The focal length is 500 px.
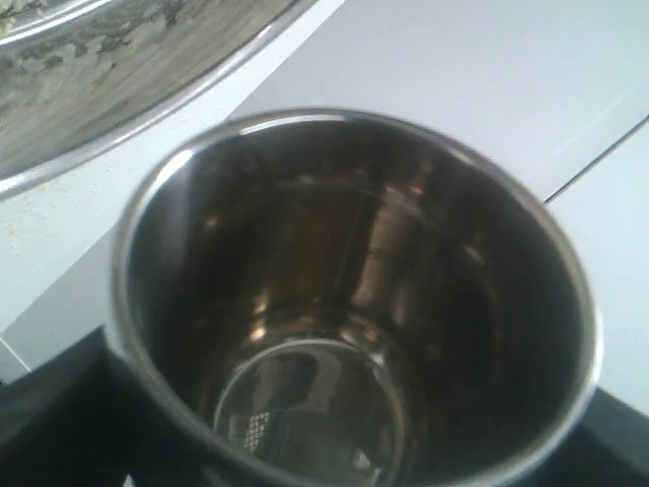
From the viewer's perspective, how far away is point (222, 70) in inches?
6.84

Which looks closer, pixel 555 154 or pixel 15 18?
pixel 15 18

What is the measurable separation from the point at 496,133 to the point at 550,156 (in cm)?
8.9

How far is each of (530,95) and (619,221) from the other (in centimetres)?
23.3

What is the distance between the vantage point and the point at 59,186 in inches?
11.53

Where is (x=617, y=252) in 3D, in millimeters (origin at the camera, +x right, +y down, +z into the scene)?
(435, 46, 748)

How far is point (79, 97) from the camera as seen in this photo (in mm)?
156

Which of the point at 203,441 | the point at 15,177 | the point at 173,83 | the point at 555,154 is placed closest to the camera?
the point at 203,441

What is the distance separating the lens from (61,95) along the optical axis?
155 millimetres

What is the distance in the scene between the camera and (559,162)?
71.1cm

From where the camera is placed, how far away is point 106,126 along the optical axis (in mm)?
157

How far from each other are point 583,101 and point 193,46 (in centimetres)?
67.9

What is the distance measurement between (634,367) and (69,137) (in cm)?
86.5

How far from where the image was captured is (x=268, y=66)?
0.437 m

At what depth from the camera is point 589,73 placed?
2.294 ft

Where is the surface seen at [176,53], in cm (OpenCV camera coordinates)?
(-5.0, -5.7, 17.0)

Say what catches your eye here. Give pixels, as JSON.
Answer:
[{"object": "cup", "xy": [345, 305]}]

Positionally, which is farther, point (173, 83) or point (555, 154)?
point (555, 154)
